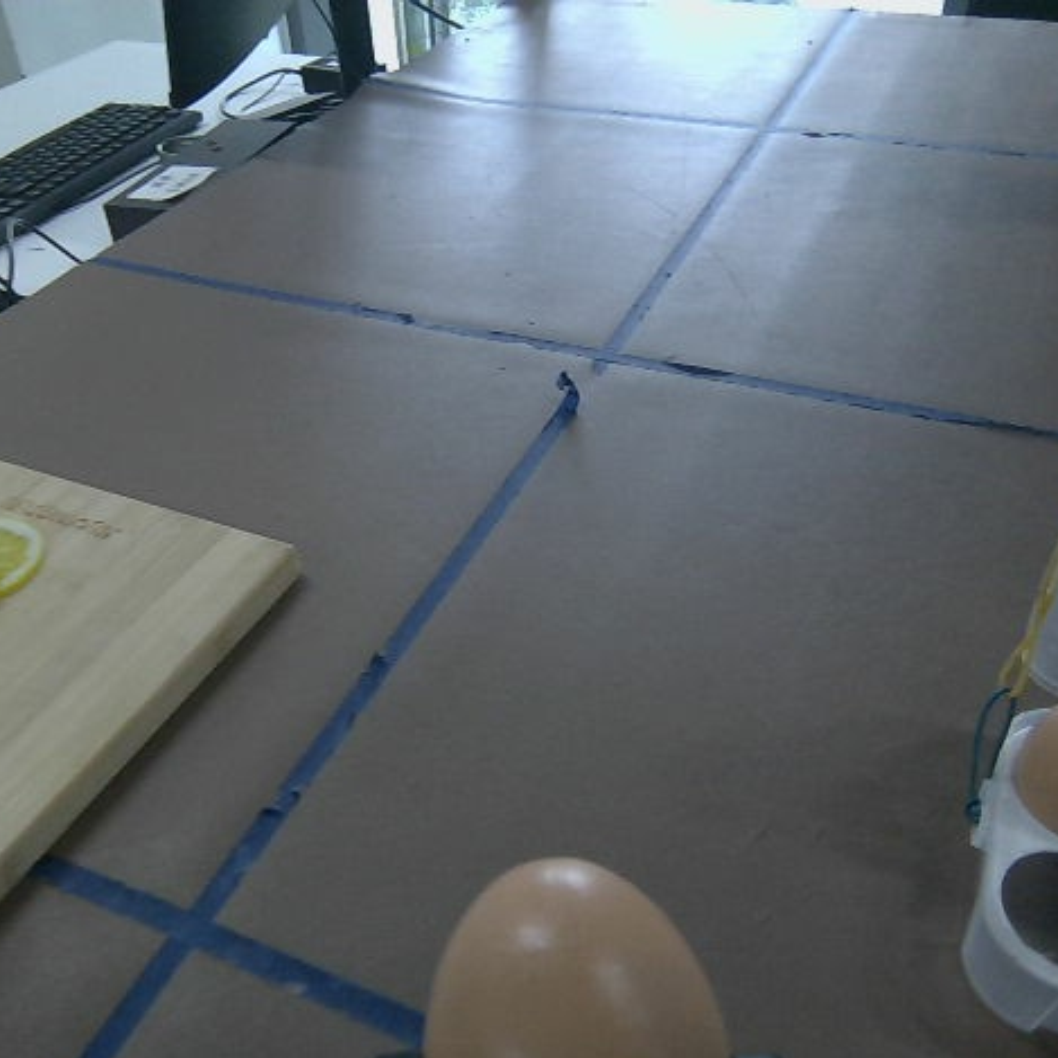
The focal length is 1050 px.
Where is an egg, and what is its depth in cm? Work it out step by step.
Position in the image: (567, 982)
Opposite edges: (436, 970), (702, 970)
Size in pixels = 702 − 436 = 266 px
Actual size ≈ 4.1 cm
Distance from the camera = focal length × actual size / size in pixels = 1050 × 4.1 / 266 = 16.2 cm
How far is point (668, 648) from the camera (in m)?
0.440
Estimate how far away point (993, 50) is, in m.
1.044
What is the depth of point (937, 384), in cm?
58.8
